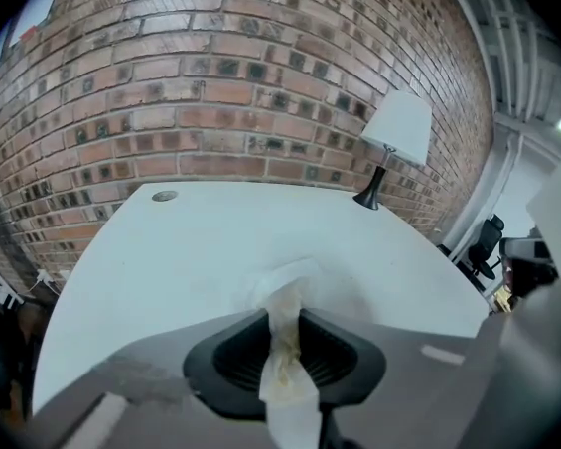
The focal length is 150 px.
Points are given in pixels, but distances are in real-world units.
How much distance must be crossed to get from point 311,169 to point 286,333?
18.24 inches

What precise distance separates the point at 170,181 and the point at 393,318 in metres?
0.536

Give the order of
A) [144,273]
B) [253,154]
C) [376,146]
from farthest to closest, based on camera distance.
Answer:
[376,146] → [253,154] → [144,273]

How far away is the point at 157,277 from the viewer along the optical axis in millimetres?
133

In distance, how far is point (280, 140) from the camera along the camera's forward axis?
0.385 metres

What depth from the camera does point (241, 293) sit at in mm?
146

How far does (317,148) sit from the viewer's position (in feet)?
1.411

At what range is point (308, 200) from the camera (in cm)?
39.2

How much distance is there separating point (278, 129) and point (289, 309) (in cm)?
41.3

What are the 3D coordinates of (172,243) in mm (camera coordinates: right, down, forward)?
(-149, 25, 178)

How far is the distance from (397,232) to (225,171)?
0.500 meters

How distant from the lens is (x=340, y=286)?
0.179 m

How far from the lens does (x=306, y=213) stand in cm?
32.8

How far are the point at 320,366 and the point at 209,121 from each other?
1.472 feet

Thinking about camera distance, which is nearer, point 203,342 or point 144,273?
point 203,342

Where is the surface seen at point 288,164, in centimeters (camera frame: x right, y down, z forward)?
(2.4, -17.9, 43.3)

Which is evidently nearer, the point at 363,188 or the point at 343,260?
the point at 343,260

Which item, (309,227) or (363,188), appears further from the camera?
(363,188)

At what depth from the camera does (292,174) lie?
0.457 m

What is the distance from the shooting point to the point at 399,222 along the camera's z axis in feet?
1.413

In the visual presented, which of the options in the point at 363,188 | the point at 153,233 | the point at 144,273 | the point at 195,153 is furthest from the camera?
the point at 363,188

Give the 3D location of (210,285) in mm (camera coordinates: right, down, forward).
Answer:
(-76, 66, 145)

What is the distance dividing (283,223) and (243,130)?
0.856 feet
